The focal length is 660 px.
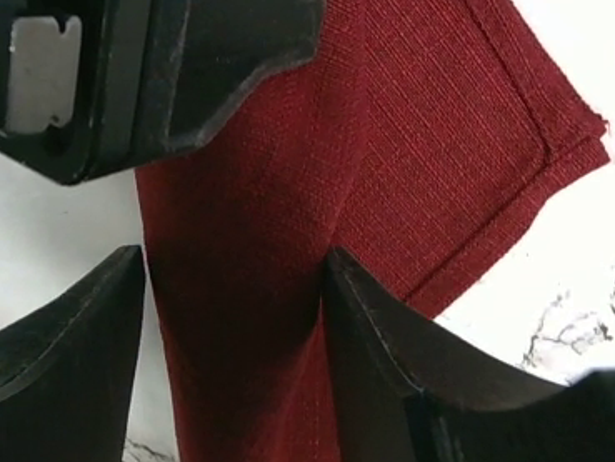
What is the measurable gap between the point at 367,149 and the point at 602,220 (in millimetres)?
74

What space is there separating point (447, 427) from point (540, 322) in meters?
0.157

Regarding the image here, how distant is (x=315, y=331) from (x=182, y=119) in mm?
96

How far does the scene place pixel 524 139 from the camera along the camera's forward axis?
177 millimetres

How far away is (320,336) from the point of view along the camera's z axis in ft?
0.538

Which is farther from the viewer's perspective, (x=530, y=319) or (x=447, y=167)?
(x=530, y=319)

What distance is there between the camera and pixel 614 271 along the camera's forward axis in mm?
199

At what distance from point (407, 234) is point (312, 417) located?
5.4 centimetres

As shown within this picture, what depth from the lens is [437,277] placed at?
0.615ft

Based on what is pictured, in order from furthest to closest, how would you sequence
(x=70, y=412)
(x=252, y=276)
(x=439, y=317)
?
(x=439, y=317)
(x=252, y=276)
(x=70, y=412)

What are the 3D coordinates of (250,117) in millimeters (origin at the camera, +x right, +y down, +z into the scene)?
(-12, -23, 133)

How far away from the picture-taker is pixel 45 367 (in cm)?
8.1

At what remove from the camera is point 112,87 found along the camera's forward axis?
56mm

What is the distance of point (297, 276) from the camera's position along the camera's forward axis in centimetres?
14.8

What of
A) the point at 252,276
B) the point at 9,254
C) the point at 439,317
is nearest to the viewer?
the point at 252,276

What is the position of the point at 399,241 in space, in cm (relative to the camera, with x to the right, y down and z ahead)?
(2.5, 0.2, 18.1)

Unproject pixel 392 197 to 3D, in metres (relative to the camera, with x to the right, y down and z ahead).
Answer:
(0.022, -0.009, 0.176)

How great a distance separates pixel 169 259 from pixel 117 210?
0.029m

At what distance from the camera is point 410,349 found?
9.0 centimetres

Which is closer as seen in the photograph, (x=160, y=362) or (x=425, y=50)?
(x=425, y=50)

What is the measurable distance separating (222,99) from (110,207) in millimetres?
90

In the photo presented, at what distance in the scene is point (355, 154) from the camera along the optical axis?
6.18 inches

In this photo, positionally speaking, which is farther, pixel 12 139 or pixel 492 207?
pixel 492 207
